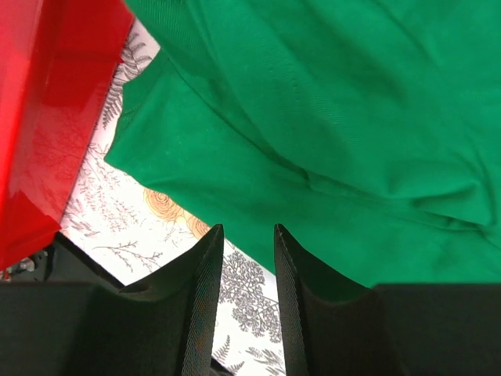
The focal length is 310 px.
The forward offset of the green cloth at column 338, row 121 from the gripper's fingertips along the tool axis is 5.1cm.
From the hand's current position, the green cloth at column 338, row 121 is to the right.
